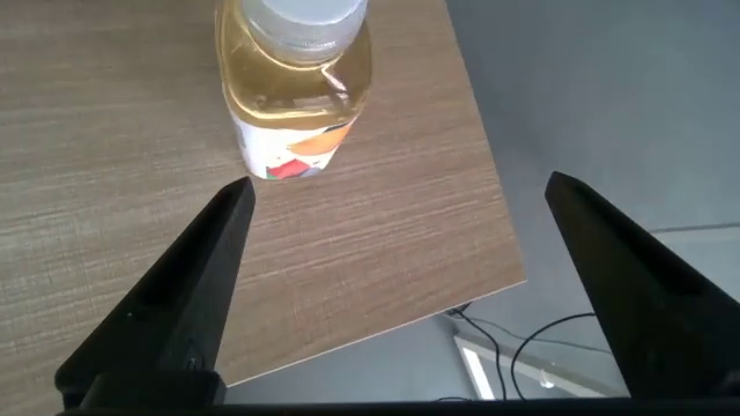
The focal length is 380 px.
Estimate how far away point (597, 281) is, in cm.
9.4
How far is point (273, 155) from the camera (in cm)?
19.0
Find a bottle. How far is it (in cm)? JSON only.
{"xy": [291, 42], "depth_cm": 12.0}
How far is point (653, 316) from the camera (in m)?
0.074
